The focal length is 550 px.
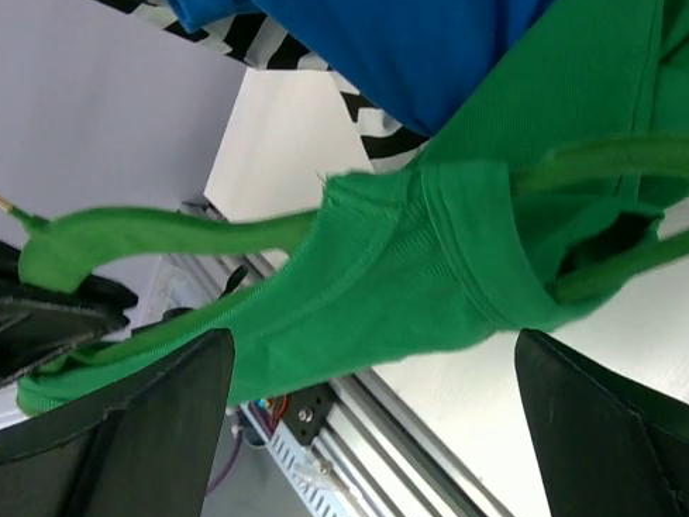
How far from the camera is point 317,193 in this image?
579mm

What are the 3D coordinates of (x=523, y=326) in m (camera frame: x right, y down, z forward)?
(0.064, 0.024, 0.195)

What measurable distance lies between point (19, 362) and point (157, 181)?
21.35 inches

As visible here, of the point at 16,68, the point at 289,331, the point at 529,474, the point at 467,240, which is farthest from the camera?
the point at 16,68

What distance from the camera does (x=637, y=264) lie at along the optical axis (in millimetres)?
192

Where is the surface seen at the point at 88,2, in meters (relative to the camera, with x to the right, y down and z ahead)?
(-0.275, -0.276, 0.612)

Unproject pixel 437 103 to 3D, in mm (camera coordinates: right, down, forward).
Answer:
(55, -91, 324)

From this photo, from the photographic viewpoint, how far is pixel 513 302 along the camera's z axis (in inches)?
7.23

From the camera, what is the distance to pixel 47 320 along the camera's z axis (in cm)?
23.3

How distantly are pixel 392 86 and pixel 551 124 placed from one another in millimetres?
90

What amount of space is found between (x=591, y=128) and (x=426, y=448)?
28.4 cm

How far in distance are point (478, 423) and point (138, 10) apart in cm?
35.2

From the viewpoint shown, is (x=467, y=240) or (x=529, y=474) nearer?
(x=467, y=240)

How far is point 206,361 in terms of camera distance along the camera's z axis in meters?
0.129

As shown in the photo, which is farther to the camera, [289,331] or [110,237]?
[289,331]

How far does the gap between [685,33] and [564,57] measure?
6.2 cm

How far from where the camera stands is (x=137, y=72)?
2.217ft

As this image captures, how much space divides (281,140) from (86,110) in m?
0.235

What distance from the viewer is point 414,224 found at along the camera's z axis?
0.542ft

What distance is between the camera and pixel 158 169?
0.754 metres

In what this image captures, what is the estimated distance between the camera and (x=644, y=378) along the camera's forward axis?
12.81 inches

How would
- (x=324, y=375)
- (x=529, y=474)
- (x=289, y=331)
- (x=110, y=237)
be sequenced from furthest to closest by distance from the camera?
(x=529, y=474), (x=324, y=375), (x=289, y=331), (x=110, y=237)

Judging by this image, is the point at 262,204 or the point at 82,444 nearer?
the point at 82,444
